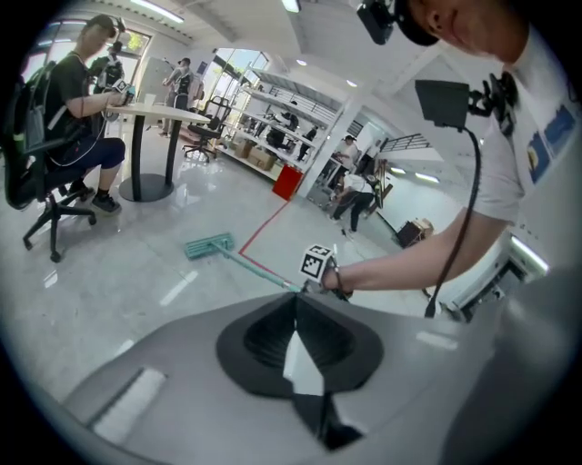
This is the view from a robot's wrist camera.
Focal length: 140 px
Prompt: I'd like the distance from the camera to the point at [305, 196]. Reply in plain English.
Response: Maybe 8.2ft.

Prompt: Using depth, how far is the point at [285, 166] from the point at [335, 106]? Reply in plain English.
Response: About 4.6ft.

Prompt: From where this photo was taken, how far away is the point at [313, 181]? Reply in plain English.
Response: 7.6ft, roughly.

